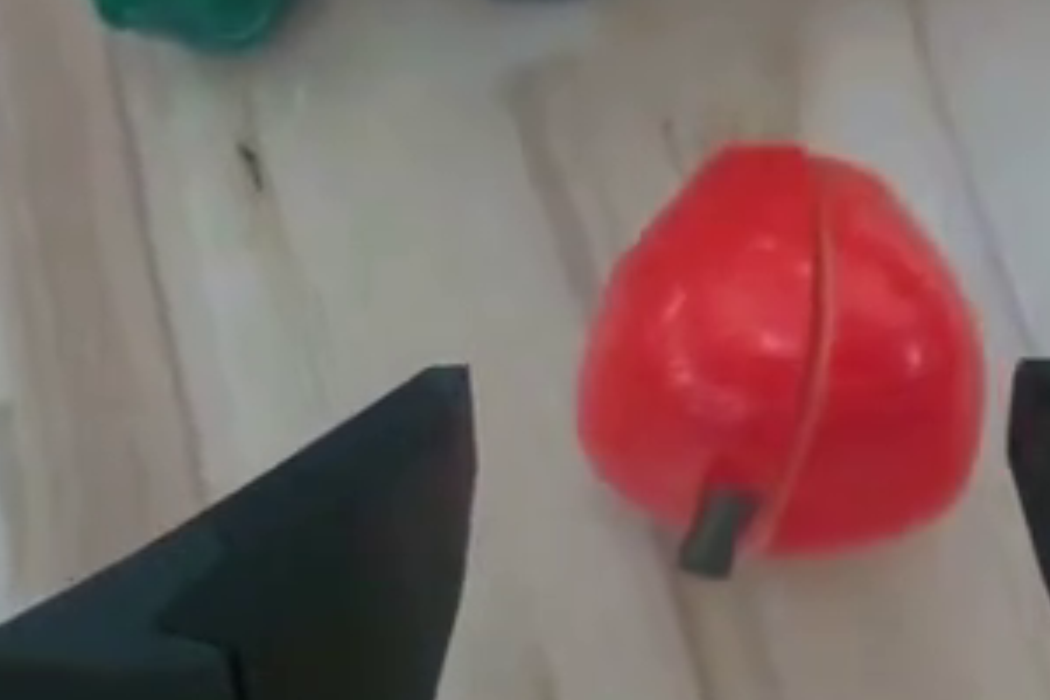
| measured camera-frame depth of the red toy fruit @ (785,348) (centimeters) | 15 |
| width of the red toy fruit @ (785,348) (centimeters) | 6 |
